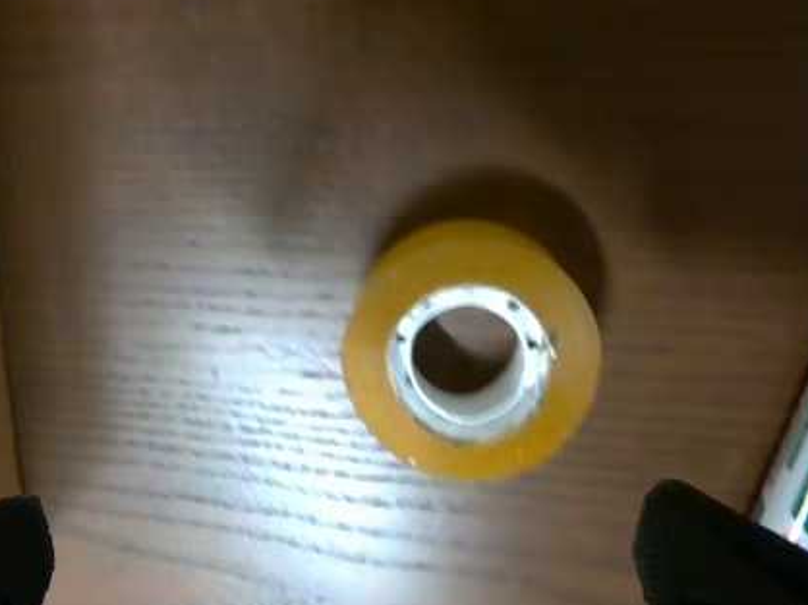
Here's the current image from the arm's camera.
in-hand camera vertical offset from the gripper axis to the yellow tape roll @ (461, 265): Up 2.7 cm.
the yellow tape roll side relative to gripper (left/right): Right.
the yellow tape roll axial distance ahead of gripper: 4.8 cm.
